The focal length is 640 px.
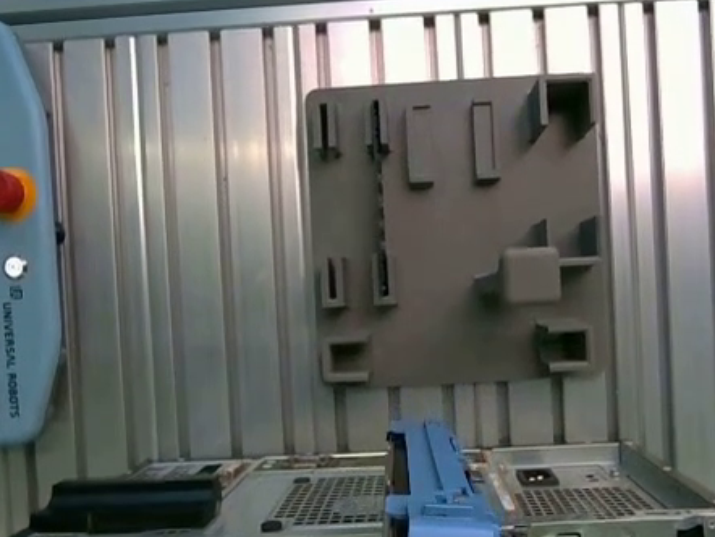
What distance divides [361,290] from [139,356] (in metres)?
0.173

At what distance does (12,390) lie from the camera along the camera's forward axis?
0.447 meters

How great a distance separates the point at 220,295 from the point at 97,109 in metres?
0.166

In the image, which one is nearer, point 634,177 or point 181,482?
point 181,482

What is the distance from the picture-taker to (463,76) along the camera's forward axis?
47.3 cm

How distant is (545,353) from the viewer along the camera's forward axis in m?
0.436

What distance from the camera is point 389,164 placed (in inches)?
18.30

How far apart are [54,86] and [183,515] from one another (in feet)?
1.123

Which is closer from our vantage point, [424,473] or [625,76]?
[424,473]

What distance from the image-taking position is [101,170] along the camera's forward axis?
0.493 metres

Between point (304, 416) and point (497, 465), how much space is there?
0.143m

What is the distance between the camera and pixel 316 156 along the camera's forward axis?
18.53 inches

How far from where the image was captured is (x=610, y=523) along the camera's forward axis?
28.3 centimetres

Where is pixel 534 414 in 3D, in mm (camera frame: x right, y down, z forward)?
(129, 106, 454)

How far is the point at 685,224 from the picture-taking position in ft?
1.486

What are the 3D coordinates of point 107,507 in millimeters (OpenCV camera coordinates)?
(-129, 124, 329)

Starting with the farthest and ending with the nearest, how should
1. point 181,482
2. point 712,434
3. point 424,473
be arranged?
point 712,434, point 181,482, point 424,473

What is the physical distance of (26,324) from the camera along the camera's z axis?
17.63 inches

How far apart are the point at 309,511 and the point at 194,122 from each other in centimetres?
29.8

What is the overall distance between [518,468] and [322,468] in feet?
0.449

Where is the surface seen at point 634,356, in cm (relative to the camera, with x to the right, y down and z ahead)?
(20.1, 6.4, 45.0)

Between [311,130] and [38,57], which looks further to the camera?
[38,57]

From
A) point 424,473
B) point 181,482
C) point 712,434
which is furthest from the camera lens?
point 712,434
